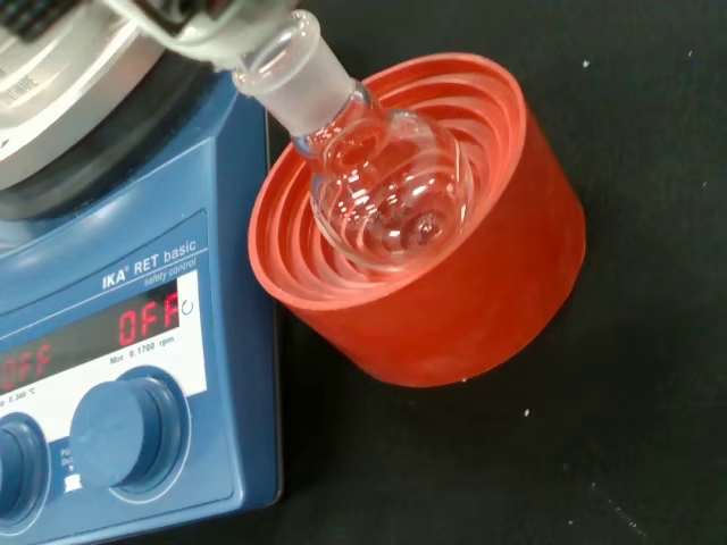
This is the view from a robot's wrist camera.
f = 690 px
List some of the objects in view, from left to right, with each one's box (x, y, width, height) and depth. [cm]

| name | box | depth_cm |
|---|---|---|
| blue hotplate stirrer | [0, 76, 281, 469] | 22.0 |
| red rubber flask stand | [249, 53, 336, 334] | 18.4 |

